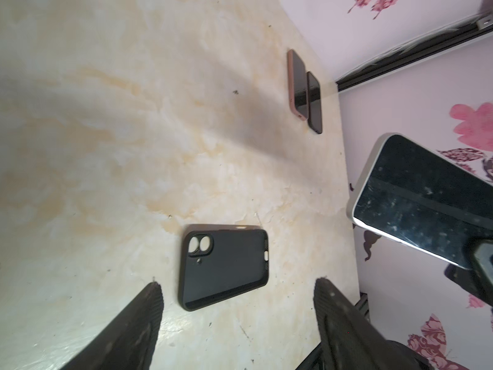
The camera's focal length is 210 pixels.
> Work out how far the black phone case at (224, 271) is from the camera's viewpoint. [metres]
0.255 m
> Left/right offset of the black phone case at (224, 271) with respect to the end effector? [metres]
left by 0.013 m
